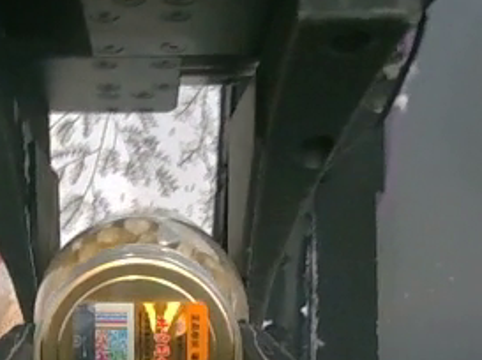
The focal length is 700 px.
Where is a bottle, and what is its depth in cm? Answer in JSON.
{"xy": [140, 300], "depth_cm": 13.4}
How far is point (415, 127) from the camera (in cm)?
53.3
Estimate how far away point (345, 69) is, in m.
0.132
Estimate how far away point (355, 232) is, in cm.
48.1
